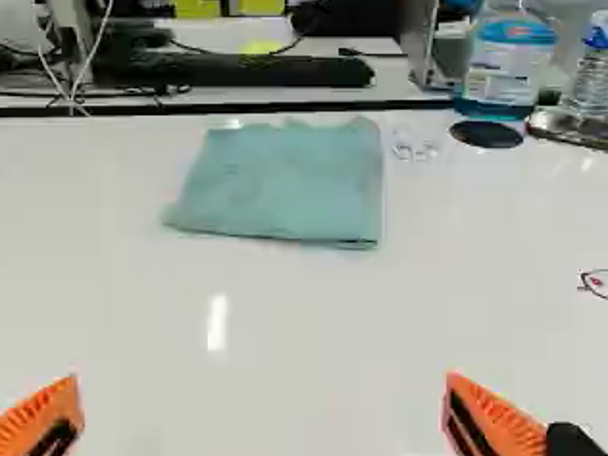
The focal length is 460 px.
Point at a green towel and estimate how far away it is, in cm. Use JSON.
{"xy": [287, 185], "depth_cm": 47.3}
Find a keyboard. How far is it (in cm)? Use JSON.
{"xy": [239, 70], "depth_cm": 73.5}
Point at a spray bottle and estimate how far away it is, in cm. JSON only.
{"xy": [512, 22], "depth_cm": 57.0}
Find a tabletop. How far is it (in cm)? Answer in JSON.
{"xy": [145, 299], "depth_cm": 34.4}
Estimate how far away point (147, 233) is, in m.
0.413
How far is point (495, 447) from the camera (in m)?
0.140
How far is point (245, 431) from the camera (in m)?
0.262
